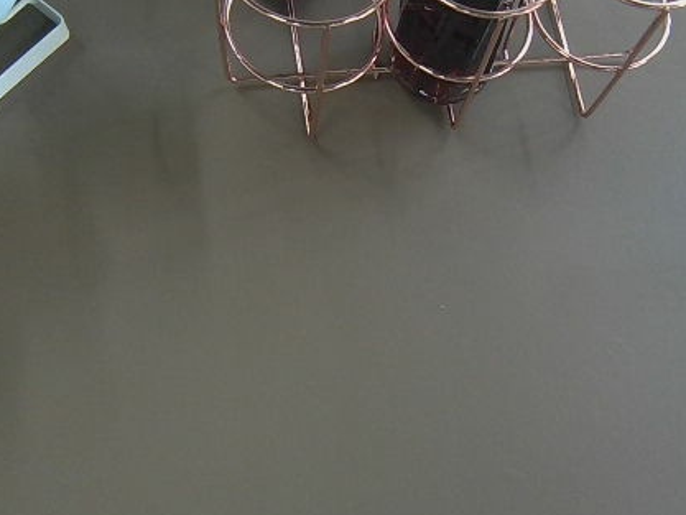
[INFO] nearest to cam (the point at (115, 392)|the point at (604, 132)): point at (115, 392)
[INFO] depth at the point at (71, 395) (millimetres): 407
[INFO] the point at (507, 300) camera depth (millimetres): 443
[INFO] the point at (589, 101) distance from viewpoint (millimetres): 491
